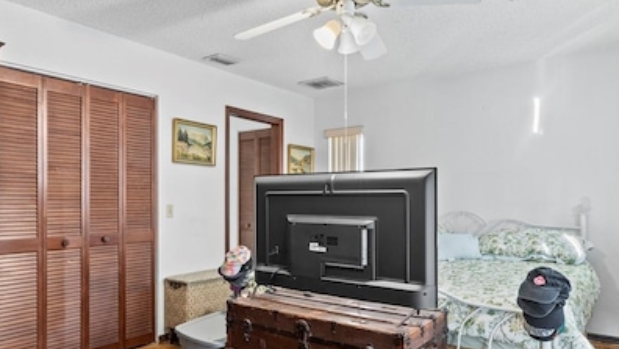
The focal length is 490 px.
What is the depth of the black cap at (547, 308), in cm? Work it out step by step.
Edge pixels: (543, 266), (543, 341)
True size ≈ 31.7 cm
Size in pixels = 341 − 266 = 75 px
Distance = focal length × true size / size in pixels = 490 × 31.7 / 75 = 207.1 cm
